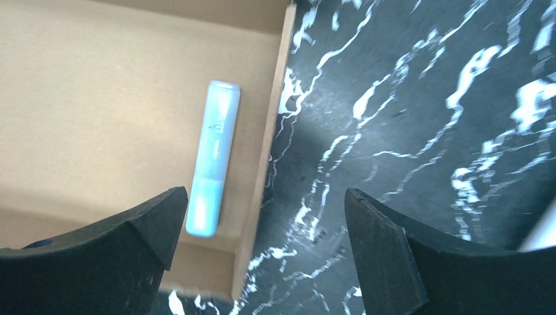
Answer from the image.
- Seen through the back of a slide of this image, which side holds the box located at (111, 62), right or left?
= right
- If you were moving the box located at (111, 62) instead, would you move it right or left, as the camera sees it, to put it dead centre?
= right
